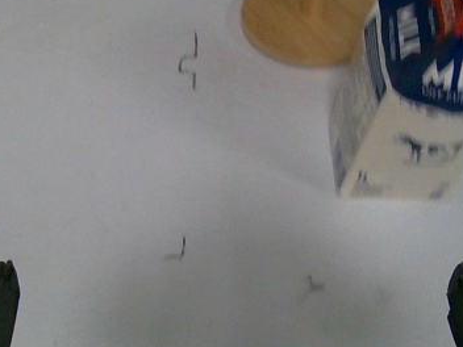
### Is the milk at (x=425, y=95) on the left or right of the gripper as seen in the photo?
right

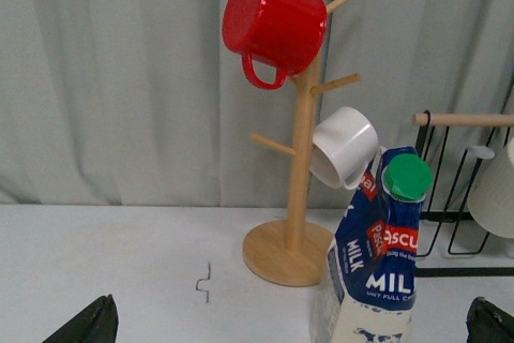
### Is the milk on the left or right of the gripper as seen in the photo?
right

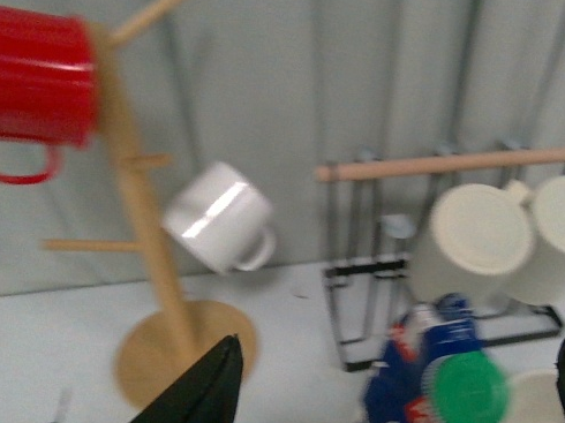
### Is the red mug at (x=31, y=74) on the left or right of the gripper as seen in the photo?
left

